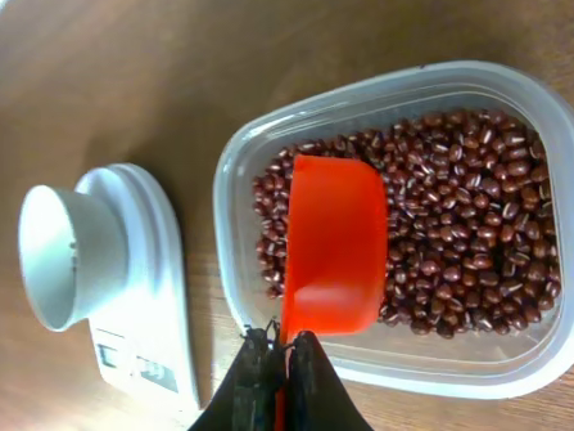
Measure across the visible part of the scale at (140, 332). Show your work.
True size ≈ 21.9 cm
Edges: (121, 163), (148, 400)
Apparent size = √((148 − 121)² + (400 − 163)²) = 239 px
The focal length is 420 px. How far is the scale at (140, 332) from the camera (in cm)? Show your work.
Depth = focal length × true size ÷ apparent size = 420 × 21.9 ÷ 239 = 38.5 cm
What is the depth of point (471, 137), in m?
0.166
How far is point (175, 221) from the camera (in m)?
0.350
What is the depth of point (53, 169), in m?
0.535
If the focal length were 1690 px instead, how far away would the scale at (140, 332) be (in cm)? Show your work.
Depth = focal length × true size ÷ apparent size = 1690 × 21.9 ÷ 239 = 154.9 cm
